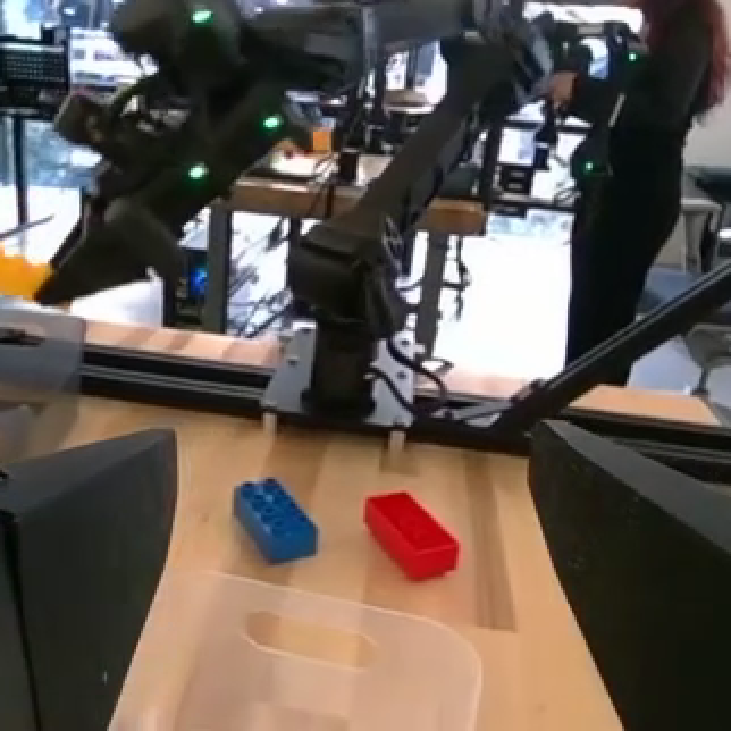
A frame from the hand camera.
Operator: Answer right or left: which side of the blue block at column 280, row 527 is the gripper on in the image?
Robot: Right
Operator: In camera-relative terms, what left/right, up/down and forward/back movement carries the blue block at column 280, row 527 to the position of the red block at column 409, row 534? No need to be exact.
Robot: 3 inches to the right, 0 inches down, 0 inches forward
